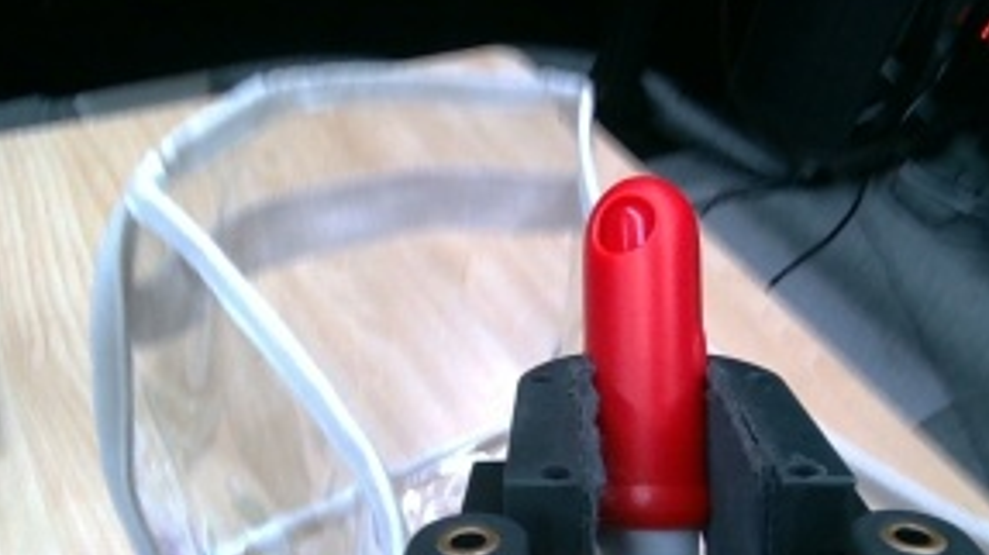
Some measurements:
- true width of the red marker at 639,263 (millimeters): 16
